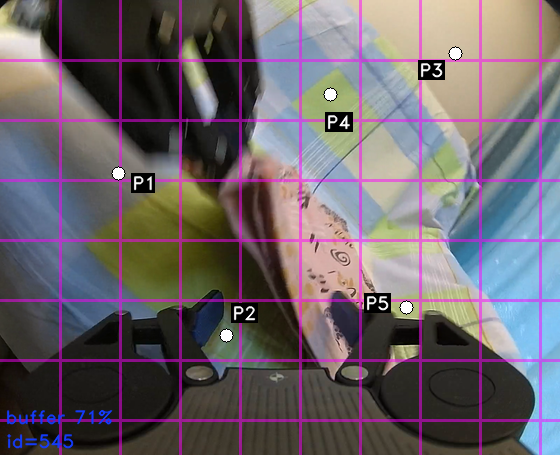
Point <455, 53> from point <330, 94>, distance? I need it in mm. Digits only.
816
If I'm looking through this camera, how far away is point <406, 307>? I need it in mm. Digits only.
406
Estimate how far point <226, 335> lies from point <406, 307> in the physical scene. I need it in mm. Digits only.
357
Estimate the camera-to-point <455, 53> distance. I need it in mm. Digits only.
720
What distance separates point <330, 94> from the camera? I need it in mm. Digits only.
550
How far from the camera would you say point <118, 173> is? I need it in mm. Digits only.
174
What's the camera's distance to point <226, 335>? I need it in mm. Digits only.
167
